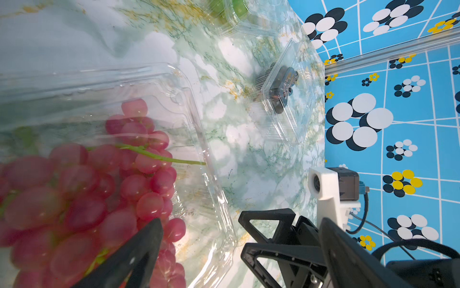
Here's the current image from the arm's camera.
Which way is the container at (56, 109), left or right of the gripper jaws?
Left
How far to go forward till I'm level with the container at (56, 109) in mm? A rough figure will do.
About 52 mm
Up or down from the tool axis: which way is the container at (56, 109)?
Up
